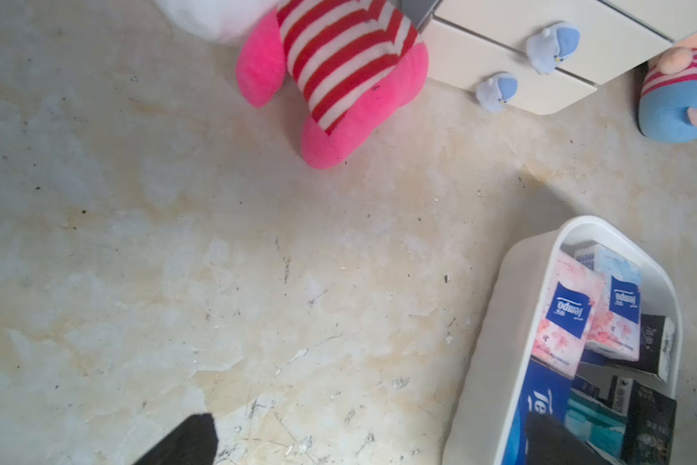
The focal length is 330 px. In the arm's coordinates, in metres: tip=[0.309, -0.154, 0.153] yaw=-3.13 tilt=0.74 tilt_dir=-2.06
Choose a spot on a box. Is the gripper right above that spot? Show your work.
Box: at (613, 336)
Going straight down, the gripper lands at: (293, 356)
Gap right in the image ~ 0.225 m
Gap up in the image ~ 0.009 m
Image right, in the arm's axes = (cos(yaw), sin(yaw)) = (cos(-3.13), sin(-3.13)) = (-1.000, -0.012)
Image up, in the arm's axes = (-sin(yaw), cos(yaw)) = (0.012, -1.000)
Move = gap right * image right + gap up * image up = 0.225 * (-1.000, -0.012) + 0.009 * (0.012, -1.000) = (-0.225, -0.012) m
New position = tip + move = (0.309, -0.154) + (-0.225, -0.012) = (0.084, -0.166) m
Distance to move = sqrt((-0.225)**2 + (-0.012)**2) = 0.225 m
Lined up (within 0.02 m)? 0.225 >= 0.02, so no
